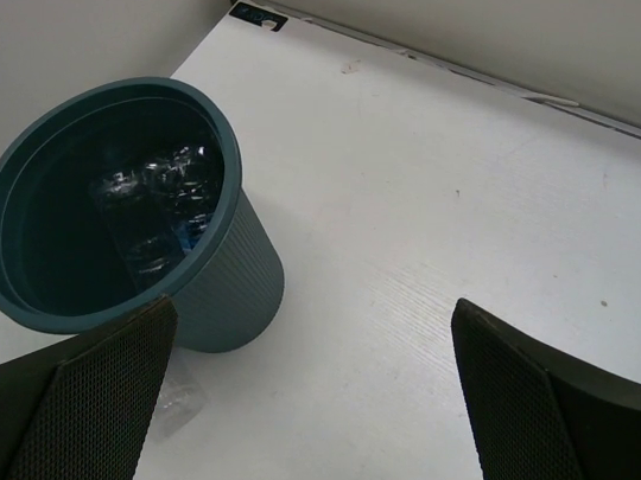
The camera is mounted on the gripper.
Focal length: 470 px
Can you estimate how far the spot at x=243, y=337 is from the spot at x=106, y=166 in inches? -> 9.1 inches
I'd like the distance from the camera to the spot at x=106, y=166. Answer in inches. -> 18.7 inches
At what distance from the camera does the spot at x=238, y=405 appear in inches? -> 20.6 inches
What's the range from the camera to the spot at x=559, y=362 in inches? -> 3.6 inches
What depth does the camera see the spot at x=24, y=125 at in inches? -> 26.1 inches
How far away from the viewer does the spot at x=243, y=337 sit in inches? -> 20.7 inches
